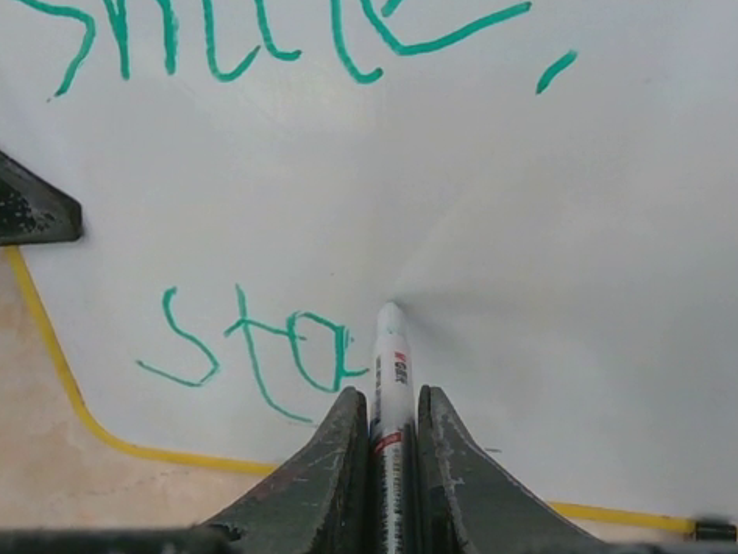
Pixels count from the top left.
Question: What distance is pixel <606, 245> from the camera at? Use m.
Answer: 0.183

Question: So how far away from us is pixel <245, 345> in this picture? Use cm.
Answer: 24.3

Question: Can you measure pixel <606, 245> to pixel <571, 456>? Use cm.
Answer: 8.3

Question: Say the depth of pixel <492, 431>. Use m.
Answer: 0.230

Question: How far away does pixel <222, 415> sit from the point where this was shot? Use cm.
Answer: 26.4

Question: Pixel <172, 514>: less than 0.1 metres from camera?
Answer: no

